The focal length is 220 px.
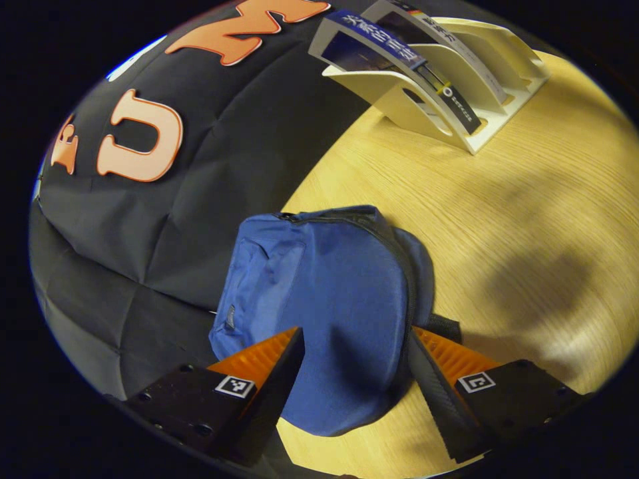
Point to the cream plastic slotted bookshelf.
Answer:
(453, 86)

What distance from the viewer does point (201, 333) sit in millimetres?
567

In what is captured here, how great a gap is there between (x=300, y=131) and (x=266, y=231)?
0.364 meters

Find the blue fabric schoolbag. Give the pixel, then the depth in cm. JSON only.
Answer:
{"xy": [327, 299], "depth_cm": 20.5}

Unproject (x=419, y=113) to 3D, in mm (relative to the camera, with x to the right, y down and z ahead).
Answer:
(113, -173, 191)

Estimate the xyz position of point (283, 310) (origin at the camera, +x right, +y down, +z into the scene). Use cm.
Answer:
(-5.0, 10.5, 26.4)

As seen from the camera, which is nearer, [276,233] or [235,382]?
[235,382]

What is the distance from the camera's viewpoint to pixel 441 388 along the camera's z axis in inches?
2.36

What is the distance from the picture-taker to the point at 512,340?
3.67 inches

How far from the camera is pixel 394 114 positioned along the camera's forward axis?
0.271 metres

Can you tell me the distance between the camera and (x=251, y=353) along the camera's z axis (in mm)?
106

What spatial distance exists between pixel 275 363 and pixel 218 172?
0.611 meters

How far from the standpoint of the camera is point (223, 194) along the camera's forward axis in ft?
1.994

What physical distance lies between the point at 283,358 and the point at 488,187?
0.245m

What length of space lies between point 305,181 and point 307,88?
1.061 feet

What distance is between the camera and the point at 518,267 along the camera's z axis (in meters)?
0.115

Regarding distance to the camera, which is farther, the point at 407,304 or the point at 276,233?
the point at 276,233

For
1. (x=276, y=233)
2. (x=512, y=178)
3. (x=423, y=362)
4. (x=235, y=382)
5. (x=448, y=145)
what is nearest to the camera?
(x=235, y=382)

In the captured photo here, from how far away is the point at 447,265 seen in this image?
6.91 inches
